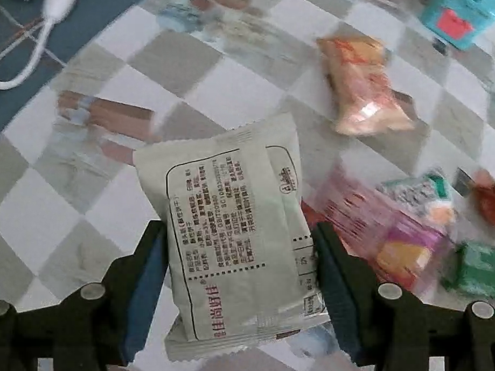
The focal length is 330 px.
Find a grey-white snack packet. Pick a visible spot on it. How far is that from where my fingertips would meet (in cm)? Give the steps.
Where the fingertips would meet: at (236, 230), depth ≈ 13.1 cm
Grey-white snack packet: at (225, 195), depth ≈ 10.9 cm
Ahead = object depth - fingertip depth = 10.9 - 13.1 = -2.2 cm
Right of the fingertips ≈ -0.4 cm
Down from the fingertips ≈ -1.8 cm
Distance = √(ahead² + right² + down²) = √((-2.2)² + (-0.4)² + (-1.8)²) = 2.9 cm
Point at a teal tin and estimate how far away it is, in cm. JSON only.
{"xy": [464, 6], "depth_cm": 28.1}
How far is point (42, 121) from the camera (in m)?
0.253
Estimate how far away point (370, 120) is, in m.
0.249
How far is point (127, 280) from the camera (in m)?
0.078
